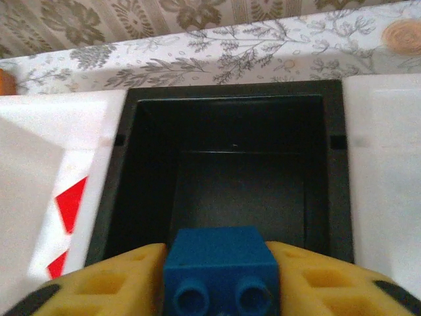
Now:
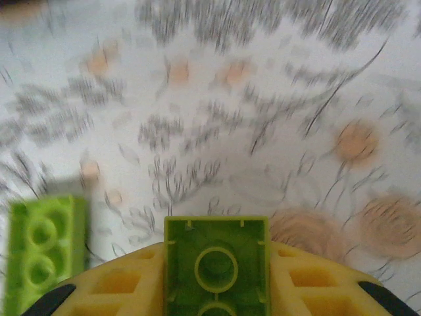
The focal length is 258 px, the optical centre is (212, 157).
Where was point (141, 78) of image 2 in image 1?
out of view
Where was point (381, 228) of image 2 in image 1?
out of view
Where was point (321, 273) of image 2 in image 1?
on the gripper
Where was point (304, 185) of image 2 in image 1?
out of view
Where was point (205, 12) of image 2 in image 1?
out of view
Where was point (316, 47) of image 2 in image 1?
out of view
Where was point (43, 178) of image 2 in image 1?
out of view
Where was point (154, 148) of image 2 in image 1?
out of view
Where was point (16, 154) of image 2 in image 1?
out of view
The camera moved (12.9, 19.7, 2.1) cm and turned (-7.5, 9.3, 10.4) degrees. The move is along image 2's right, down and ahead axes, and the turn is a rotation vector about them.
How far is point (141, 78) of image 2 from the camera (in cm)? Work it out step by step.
Same point in image 1: out of view, so can't triangulate
Depth ≈ 13.6 cm
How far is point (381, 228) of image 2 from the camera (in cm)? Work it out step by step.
Same point in image 1: out of view, so can't triangulate
Depth ≈ 10.9 cm
